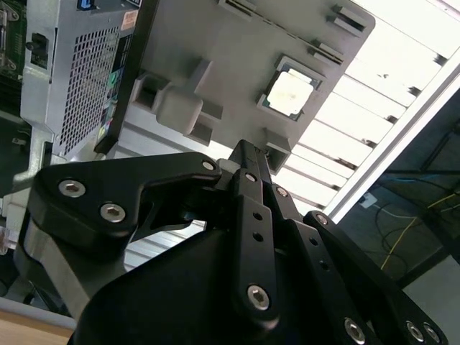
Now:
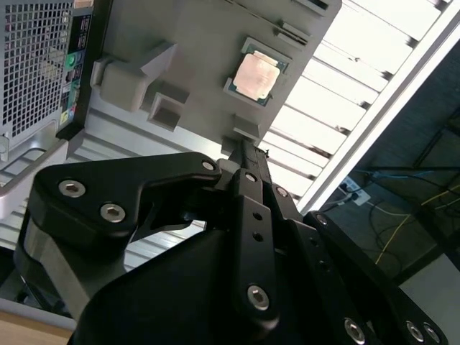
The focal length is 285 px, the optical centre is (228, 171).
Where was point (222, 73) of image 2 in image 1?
[256, 89]
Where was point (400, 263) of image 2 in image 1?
[406, 265]
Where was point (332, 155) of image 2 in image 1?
[357, 167]
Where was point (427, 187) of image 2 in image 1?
[433, 191]
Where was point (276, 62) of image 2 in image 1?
[310, 80]
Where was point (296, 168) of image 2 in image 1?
[321, 179]
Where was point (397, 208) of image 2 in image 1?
[403, 210]
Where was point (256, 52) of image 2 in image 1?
[291, 70]
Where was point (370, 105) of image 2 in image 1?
[397, 119]
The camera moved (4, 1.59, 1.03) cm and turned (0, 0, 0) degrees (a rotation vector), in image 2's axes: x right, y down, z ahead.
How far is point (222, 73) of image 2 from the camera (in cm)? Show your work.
Match in image 1: (256, 89)
Lens distortion: small
Without the rotation = (256, 89) rotated by (0, 0, 0) degrees = (256, 89)
Shift in x = 256 - 222 = 34 px
Pixels from centre = 256 - 228 = 28 px
Depth = (focal length * move right - pixels from centre * move ahead) / shift = (285 * 4 - 28 * 1.03) / 34 = (1140 - 28.84) / 34 = 1111.16 / 34 = 32.7 cm
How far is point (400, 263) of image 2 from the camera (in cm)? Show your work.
Match in image 1: (406, 265)
Lens distortion: small
Without the rotation = (406, 265) rotated by (0, 0, 0) degrees = (406, 265)
Shift in x = 406 - 400 = 6 px, too small to triangulate
Depth by eye: about 166.7 cm
